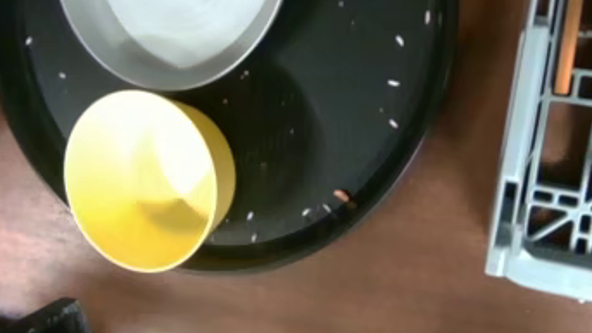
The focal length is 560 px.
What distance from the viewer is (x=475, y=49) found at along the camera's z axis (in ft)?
1.07

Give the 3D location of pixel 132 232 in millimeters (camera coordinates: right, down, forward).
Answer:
(-115, 46, 414)

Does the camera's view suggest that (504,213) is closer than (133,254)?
Yes

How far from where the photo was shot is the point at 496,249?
0.24m

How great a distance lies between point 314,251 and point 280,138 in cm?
7.8

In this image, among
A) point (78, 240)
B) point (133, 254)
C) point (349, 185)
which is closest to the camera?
point (349, 185)

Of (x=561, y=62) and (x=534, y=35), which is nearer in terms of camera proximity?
(x=534, y=35)

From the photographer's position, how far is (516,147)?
0.23m

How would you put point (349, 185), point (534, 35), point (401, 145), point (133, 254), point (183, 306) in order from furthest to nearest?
point (183, 306) > point (133, 254) > point (349, 185) > point (401, 145) > point (534, 35)

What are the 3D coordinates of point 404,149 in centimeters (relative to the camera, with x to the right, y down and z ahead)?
(6.7, -1.1, 33.8)

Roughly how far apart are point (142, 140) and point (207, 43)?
88 millimetres

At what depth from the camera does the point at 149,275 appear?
1.502 feet

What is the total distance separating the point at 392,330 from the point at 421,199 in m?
0.09

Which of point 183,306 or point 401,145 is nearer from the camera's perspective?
point 401,145

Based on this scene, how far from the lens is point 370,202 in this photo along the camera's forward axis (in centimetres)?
35.1

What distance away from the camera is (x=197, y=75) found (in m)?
0.39

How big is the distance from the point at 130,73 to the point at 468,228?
0.840 feet

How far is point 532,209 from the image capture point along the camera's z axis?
315 millimetres

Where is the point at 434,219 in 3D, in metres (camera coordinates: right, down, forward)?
(0.089, 0.034, 0.356)

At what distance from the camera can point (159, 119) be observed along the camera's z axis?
16.01 inches

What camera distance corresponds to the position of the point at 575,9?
10.83 inches

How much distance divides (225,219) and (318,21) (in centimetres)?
15.6

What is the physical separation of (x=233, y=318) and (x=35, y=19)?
0.918 ft
